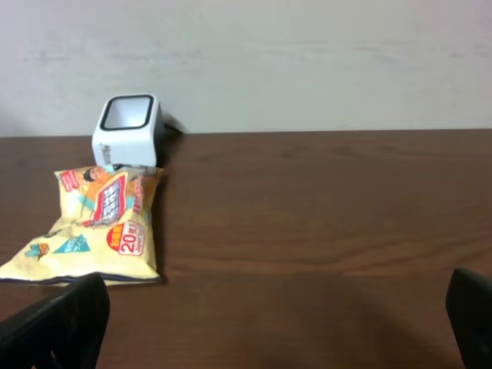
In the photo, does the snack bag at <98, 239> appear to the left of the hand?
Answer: yes
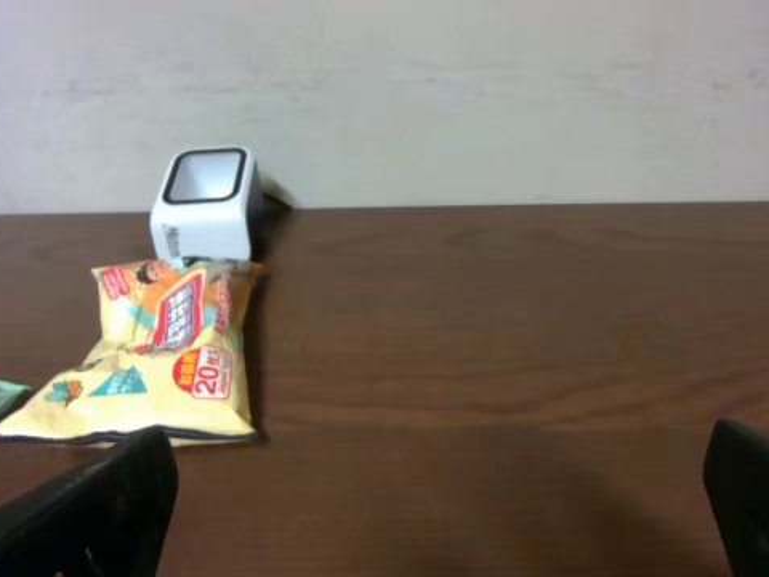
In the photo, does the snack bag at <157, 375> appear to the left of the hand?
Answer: yes
